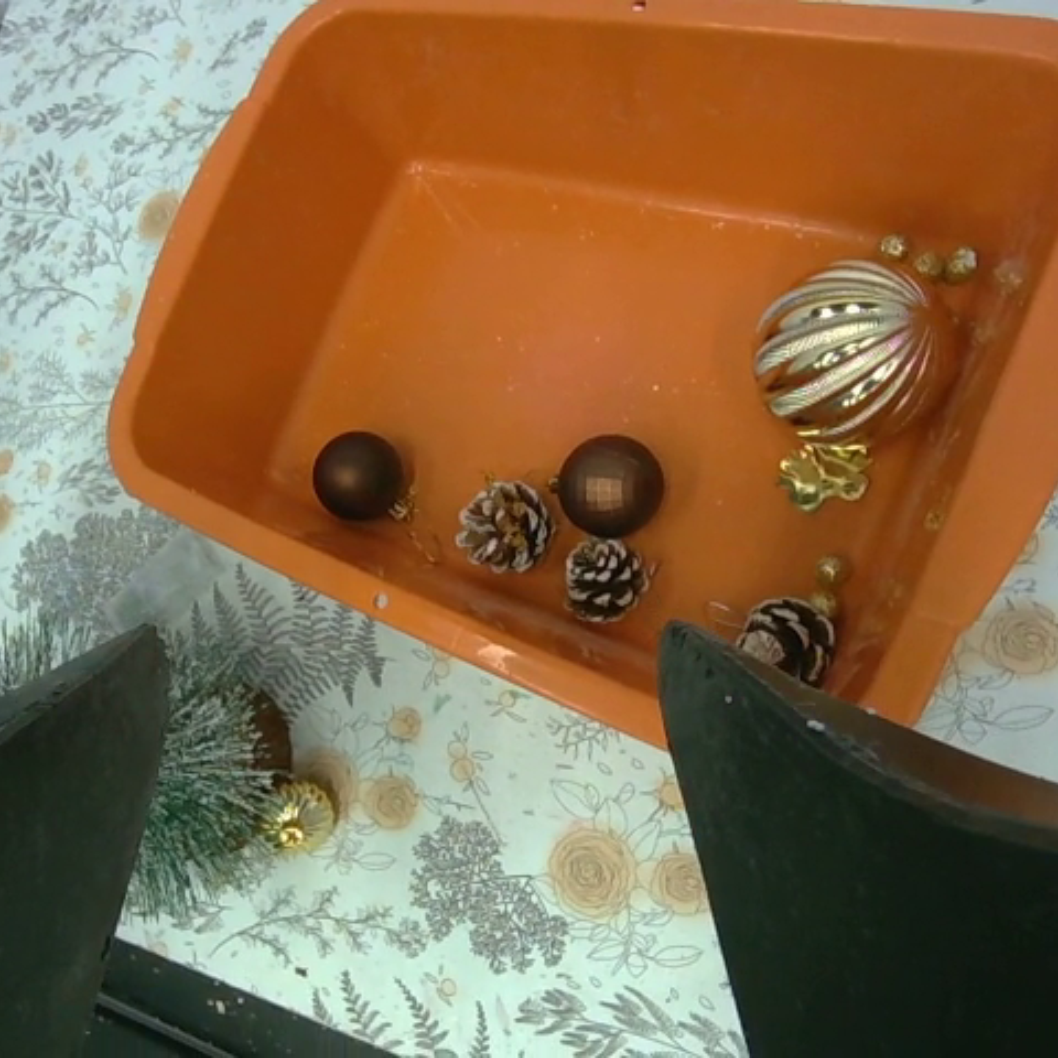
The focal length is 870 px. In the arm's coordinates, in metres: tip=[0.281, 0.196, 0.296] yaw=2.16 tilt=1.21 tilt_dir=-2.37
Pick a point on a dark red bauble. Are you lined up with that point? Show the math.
Dark red bauble: pixel (613, 474)
Where the gripper would land if it went straight down: (632, 724)
Gap right in the image ≈ -0.012 m
Gap up in the image ≈ 0.112 m
Image right, in the arm's axes = (cos(yaw), sin(yaw)) = (cos(2.16), sin(2.16)) = (-0.556, 0.831)
Image up, in the arm's axes = (-sin(yaw), cos(yaw)) = (-0.831, -0.556)
Move = gap right × image right + gap up × image up = -0.012 × (-0.556, 0.831) + 0.112 × (-0.831, -0.556) = (-0.086, -0.072) m
Goal = tip + move = (0.281, 0.196) + (-0.086, -0.072) = (0.195, 0.124) m
Length of the move = √((-0.086)² + (-0.072)²) = 0.112 m
Lined up (within 0.02 m)? 0.112 ≥ 0.02, so no
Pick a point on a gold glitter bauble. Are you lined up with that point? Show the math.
Gold glitter bauble: pixel (305, 816)
Where the gripper would land if it went straight down: (632, 724)
Gap right in the image ≈ -0.189 m
Gap up in the image ≈ -0.033 m
Image right, in the arm's axes = (cos(yaw), sin(yaw)) = (cos(2.16), sin(2.16)) = (-0.556, 0.831)
Image up, in the arm's axes = (-sin(yaw), cos(yaw)) = (-0.831, -0.556)
Move = gap right × image right + gap up × image up = -0.189 × (-0.556, 0.831) + (-0.033) × (-0.831, -0.556) = (0.133, -0.139) m
Goal = tip + move = (0.281, 0.196) + (0.133, -0.139) = (0.414, 0.057) m
Length of the move = √(0.133² + (-0.139)²) = 0.192 m
Lined up (within 0.02 m)? 0.192 ≥ 0.02, so no
